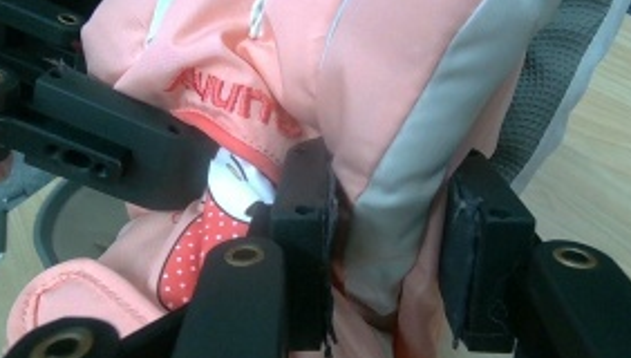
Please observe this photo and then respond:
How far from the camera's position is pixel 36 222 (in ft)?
0.986

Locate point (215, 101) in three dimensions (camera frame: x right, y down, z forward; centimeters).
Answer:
(-1.9, -1.5, 9.1)

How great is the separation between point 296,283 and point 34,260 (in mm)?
391

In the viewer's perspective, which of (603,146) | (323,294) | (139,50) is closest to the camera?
(323,294)

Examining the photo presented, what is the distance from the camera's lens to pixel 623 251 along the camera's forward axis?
0.969ft

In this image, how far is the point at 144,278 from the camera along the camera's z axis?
0.308 ft

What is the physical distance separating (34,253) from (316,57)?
1.301 feet

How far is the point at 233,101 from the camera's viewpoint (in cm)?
8.9

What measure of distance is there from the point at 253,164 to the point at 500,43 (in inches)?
1.83

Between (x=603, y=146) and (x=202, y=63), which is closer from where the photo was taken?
(x=202, y=63)

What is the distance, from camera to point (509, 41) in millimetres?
69

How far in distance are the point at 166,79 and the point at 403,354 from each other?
71 mm

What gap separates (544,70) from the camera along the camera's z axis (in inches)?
4.35

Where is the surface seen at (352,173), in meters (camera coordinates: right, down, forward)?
(0.006, -0.001, 0.082)

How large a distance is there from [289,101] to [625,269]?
0.945 feet

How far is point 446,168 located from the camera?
8.3 cm

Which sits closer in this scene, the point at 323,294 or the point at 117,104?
the point at 323,294

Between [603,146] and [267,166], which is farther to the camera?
[603,146]

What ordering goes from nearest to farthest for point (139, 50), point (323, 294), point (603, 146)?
point (323, 294), point (139, 50), point (603, 146)

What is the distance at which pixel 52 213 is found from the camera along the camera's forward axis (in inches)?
12.09

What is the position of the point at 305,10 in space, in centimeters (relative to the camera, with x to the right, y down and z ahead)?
(-0.2, -2.9, 8.1)

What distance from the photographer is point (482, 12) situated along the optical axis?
0.216 feet

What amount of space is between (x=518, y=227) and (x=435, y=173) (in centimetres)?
1.6
